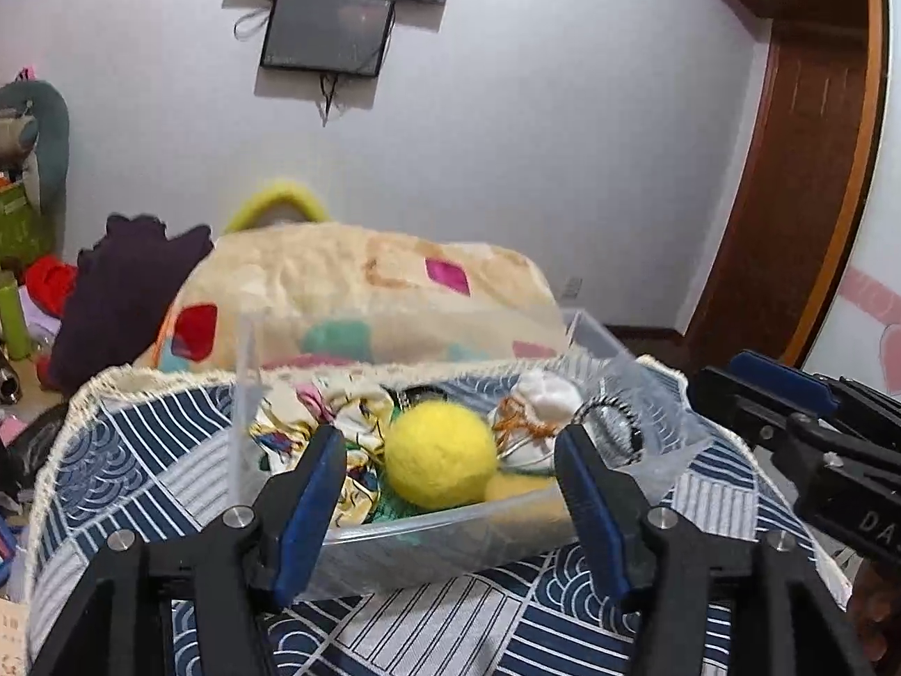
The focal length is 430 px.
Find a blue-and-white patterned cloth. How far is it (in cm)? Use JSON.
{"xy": [495, 672], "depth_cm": 15.4}
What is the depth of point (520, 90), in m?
1.418
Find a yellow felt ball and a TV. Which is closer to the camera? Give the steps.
Yellow felt ball: at (442, 454), depth ≈ 16.6 cm
TV: at (330, 30), depth ≈ 107.5 cm
Depths: 16.6 < 107.5
Answer: yellow felt ball
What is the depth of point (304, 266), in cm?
67.9
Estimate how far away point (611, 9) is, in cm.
131.6
